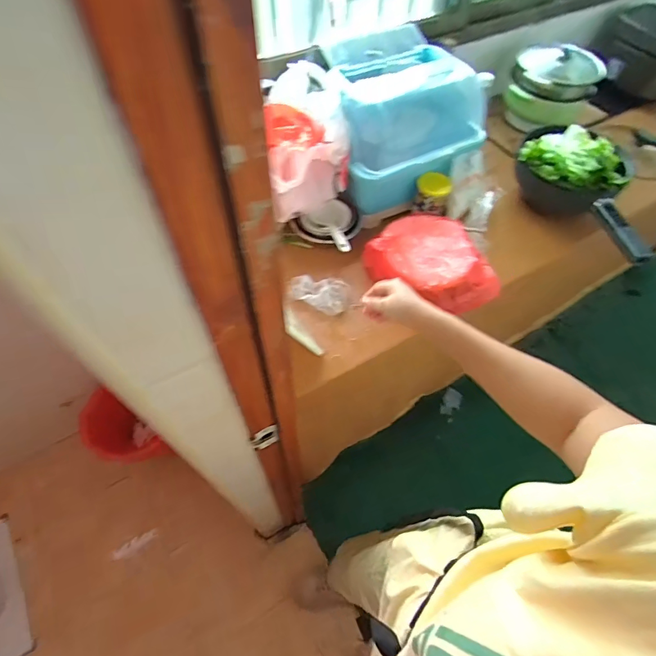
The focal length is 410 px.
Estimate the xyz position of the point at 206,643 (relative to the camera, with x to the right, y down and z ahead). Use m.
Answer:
(-0.368, 0.958, 1.230)

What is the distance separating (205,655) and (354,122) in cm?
152.9

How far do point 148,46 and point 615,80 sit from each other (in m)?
1.735

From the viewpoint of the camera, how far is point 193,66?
15.4 centimetres

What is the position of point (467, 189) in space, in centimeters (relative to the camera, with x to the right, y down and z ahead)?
(37.3, -37.0, 108.6)

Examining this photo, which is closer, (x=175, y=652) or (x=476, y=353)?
(x=476, y=353)

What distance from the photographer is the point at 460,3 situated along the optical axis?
1.047 meters

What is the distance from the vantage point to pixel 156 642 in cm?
123.3

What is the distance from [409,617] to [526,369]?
290mm

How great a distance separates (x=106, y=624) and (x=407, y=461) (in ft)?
3.839

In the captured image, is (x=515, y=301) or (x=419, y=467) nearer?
(x=515, y=301)

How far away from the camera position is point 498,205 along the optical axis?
1253 mm

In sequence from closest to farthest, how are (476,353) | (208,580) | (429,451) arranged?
(476,353) < (208,580) < (429,451)

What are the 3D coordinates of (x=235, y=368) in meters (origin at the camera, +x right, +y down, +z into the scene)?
(-0.083, 0.037, 0.364)

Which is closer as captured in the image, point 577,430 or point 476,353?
point 577,430

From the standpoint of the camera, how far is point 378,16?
106.3 cm

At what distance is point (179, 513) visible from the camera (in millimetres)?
1385

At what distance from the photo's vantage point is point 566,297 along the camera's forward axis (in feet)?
4.698

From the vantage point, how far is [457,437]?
5.243ft

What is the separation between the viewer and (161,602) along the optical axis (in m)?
1.285

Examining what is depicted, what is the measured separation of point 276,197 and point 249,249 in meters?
0.692

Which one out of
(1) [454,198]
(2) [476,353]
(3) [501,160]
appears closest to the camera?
(2) [476,353]

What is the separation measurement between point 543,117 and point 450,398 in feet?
3.193
